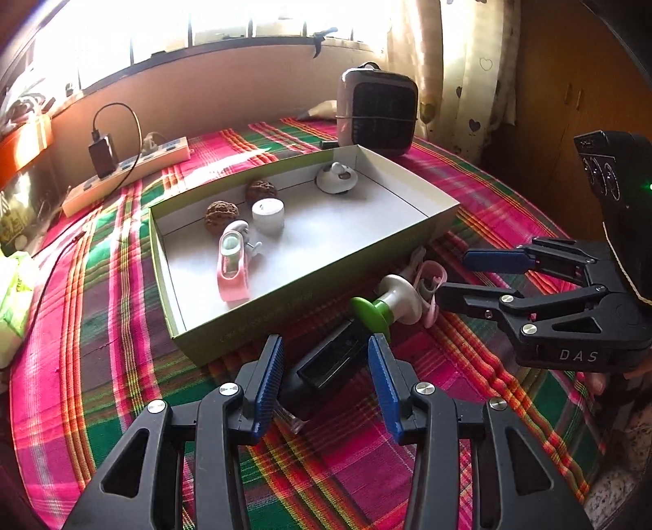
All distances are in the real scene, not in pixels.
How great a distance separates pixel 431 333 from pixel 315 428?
0.307 ft

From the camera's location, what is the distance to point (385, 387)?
0.08 m

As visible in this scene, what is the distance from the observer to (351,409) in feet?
0.39

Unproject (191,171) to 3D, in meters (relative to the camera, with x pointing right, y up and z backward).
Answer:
(-0.188, 0.148, -0.294)

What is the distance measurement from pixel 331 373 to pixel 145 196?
1.042 ft

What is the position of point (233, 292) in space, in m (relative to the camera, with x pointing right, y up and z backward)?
(-0.056, -0.009, -0.145)

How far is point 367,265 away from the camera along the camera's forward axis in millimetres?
162

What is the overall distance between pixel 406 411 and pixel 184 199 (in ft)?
0.74

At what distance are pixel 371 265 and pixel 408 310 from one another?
0.04 m

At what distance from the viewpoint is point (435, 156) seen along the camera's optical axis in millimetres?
378

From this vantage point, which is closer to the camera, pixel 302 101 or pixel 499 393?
pixel 499 393

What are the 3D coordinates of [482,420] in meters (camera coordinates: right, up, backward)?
(0.051, -0.047, -0.060)

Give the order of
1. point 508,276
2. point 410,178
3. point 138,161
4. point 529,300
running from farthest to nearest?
point 138,161
point 410,178
point 508,276
point 529,300

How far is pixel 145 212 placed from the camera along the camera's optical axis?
22.9 cm

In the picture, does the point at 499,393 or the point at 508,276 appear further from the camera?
the point at 508,276

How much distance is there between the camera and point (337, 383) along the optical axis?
0.11m

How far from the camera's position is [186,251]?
187 mm

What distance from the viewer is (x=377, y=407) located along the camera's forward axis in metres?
0.12

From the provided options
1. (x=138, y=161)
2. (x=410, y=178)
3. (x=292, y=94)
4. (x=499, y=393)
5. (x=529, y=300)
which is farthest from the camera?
(x=292, y=94)

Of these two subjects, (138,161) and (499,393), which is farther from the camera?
(138,161)

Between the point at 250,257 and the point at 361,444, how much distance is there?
147 millimetres

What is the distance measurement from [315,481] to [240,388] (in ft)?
0.23

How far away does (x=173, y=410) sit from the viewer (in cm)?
6.6
